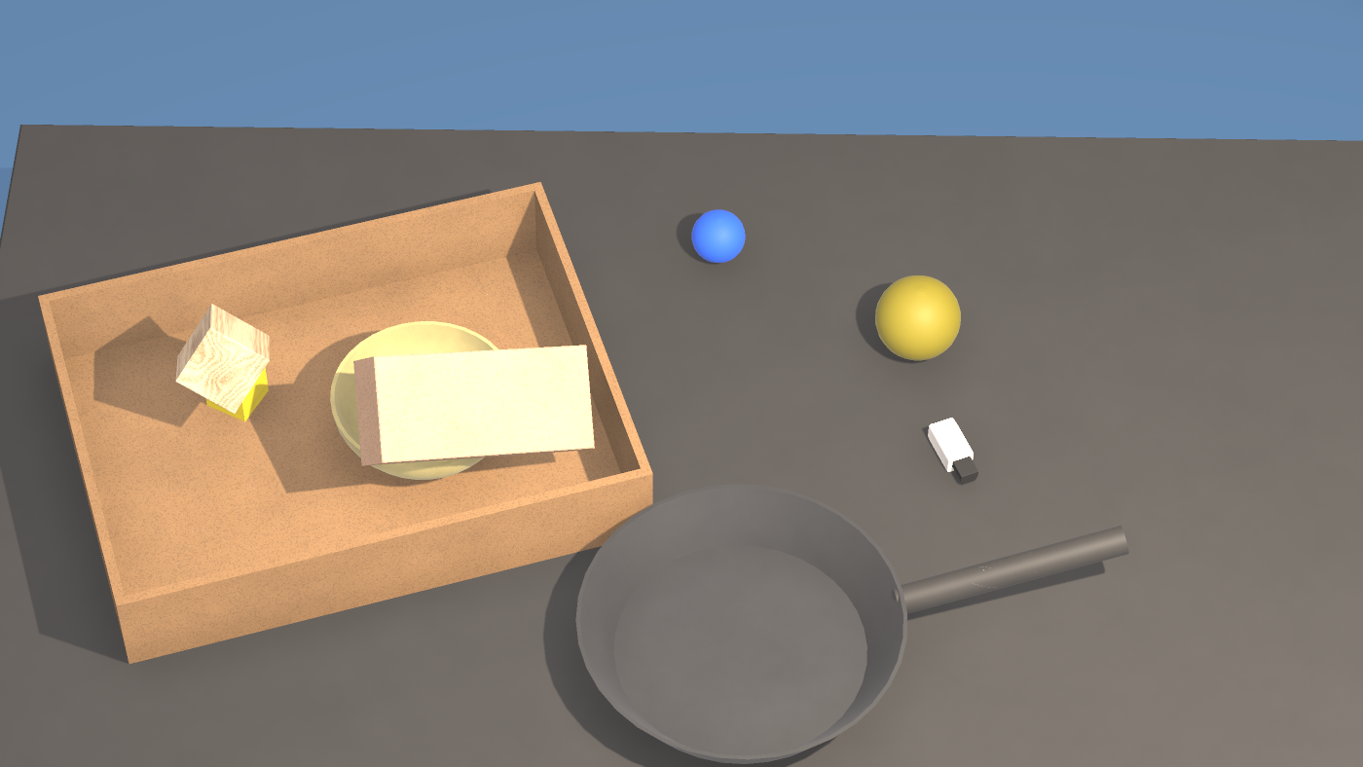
Tell me the distance from the viewpoint to the block at (223, 358). In feet, please. A rough figure will do.
8 ft.

Straight-line distance, the block at (223, 358) to the ball at (918, 317) (feet)? A rough figure will do.
2 ft.

